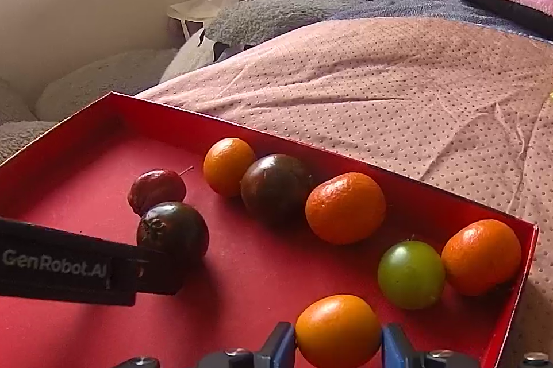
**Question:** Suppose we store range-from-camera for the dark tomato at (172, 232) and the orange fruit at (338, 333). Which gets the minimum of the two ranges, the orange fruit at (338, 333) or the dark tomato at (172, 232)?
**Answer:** the orange fruit

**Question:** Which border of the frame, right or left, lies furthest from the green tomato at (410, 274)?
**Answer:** left

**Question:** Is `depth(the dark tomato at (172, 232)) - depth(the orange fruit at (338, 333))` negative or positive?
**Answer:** positive

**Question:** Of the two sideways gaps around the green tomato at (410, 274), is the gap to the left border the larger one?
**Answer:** yes

